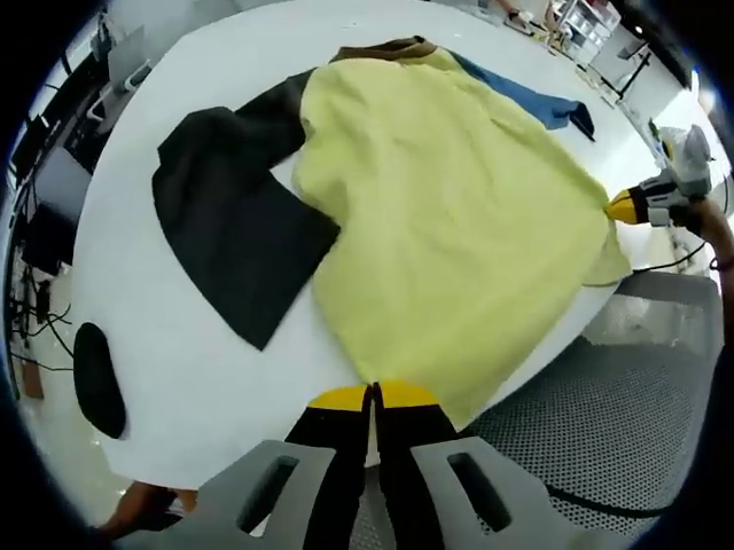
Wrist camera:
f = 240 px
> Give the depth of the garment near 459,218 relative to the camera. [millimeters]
156 mm
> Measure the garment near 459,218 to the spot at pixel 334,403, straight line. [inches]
5.4 in
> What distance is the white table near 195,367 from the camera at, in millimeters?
125 mm
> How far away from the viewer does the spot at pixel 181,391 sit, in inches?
4.7 in
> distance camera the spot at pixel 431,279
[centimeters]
14.0 cm
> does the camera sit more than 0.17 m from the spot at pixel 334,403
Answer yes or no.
no
